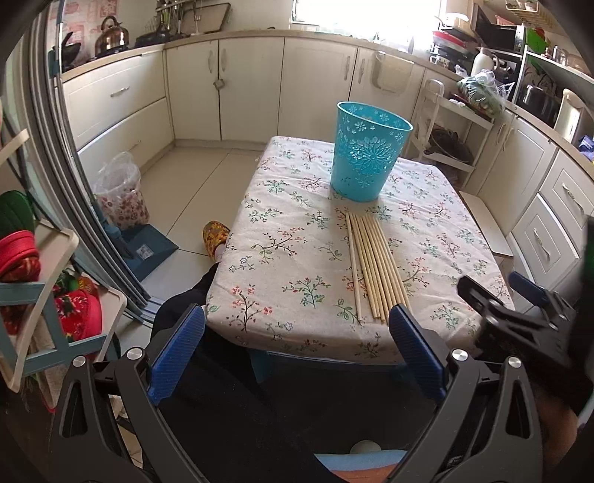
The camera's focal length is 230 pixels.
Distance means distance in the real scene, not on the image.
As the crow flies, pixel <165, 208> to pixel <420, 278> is 1077 millimeters.
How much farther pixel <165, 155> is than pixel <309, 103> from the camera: 215 millimeters.
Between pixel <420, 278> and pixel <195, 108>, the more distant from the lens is pixel <195, 108>.
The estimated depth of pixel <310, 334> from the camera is 236 millimeters.
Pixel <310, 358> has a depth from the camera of 272 millimeters.
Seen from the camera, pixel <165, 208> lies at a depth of 975 millimeters.
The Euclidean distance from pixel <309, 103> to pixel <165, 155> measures 997 millimeters.
